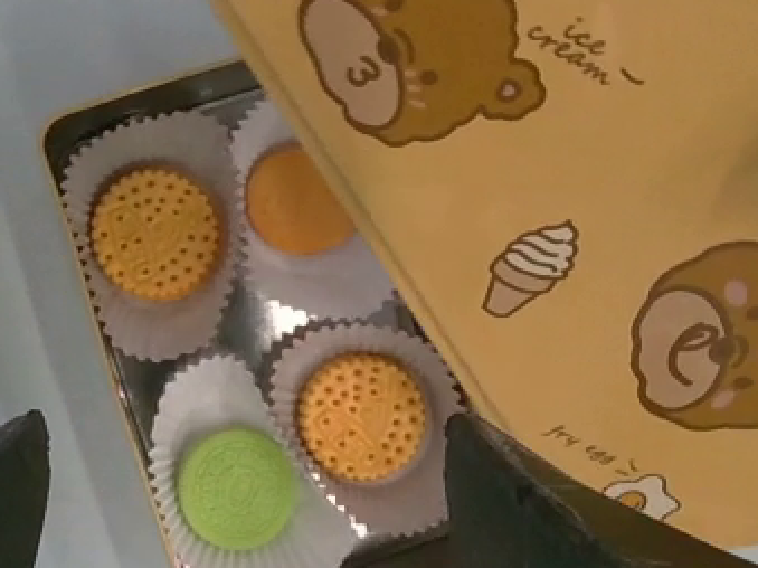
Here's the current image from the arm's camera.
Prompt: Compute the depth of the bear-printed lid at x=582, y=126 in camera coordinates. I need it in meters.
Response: ~0.151 meters.

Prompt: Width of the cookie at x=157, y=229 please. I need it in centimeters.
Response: ~4.9 centimeters.

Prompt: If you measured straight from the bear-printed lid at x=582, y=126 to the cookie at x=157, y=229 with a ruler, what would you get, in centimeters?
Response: ~19.5 centimeters.

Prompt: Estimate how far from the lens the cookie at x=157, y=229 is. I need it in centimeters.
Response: ~32.3 centimeters.

